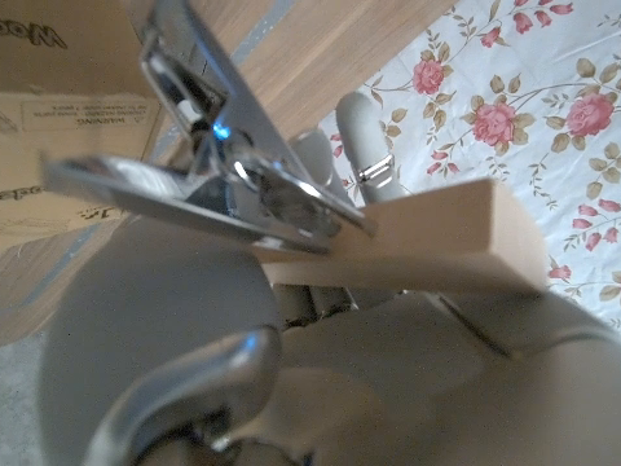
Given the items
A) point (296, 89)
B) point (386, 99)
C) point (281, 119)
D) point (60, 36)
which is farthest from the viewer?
point (386, 99)

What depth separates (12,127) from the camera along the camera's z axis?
0.130 meters

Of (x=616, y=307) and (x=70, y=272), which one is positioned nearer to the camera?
(x=616, y=307)

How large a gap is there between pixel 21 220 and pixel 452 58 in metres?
0.541

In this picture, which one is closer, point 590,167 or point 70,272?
point 590,167

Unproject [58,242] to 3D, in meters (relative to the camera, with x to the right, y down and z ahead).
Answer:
(-0.329, 0.012, 0.370)

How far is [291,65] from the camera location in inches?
13.10

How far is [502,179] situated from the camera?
44.6 centimetres

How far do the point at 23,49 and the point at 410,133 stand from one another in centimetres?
46.9

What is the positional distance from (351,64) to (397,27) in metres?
0.074

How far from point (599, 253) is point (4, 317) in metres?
0.932

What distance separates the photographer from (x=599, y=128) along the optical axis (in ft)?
1.307

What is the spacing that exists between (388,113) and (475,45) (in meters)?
0.144

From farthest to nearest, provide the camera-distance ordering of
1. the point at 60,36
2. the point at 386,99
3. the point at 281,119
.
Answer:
the point at 386,99, the point at 281,119, the point at 60,36

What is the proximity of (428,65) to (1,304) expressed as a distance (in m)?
0.741

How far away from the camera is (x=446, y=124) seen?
0.464 meters

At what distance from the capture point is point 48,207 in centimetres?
19.1

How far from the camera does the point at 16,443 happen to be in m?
0.541

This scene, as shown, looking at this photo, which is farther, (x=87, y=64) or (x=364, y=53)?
(x=364, y=53)

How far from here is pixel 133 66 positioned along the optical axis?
0.538ft

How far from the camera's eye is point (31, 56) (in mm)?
131

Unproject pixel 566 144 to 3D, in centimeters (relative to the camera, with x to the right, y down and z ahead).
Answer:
(35.8, -11.4, 41.4)

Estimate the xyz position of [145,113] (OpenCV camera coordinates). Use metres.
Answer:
(-0.097, -0.064, 0.168)
